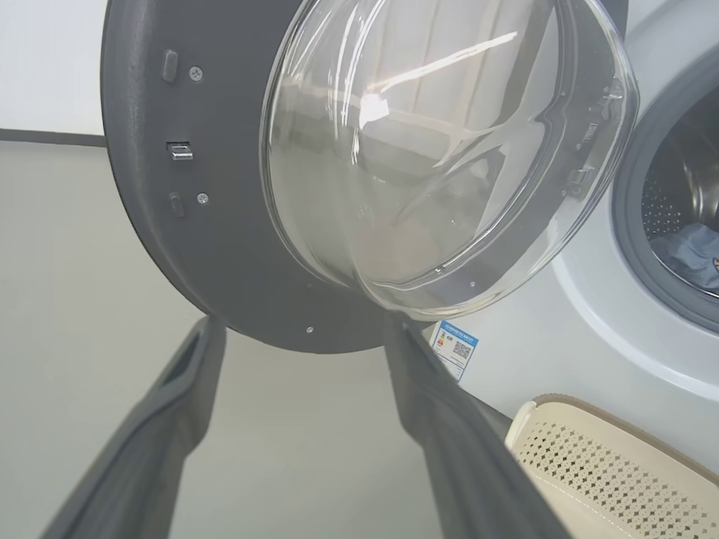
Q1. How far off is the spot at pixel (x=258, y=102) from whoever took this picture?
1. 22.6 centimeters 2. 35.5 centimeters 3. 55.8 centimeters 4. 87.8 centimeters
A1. 1. 22.6 centimeters

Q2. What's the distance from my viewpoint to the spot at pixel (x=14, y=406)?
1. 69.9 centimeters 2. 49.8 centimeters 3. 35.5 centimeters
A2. 2. 49.8 centimeters

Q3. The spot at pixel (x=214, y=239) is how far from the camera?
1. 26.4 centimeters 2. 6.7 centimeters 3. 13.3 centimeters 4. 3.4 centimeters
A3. 1. 26.4 centimeters

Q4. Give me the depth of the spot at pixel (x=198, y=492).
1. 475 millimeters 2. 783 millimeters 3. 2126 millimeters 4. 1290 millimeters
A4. 1. 475 millimeters

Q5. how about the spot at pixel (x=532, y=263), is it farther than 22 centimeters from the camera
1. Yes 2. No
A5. 1. Yes

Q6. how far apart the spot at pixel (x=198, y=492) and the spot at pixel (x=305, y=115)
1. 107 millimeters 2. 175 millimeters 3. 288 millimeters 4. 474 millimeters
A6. 4. 474 millimeters

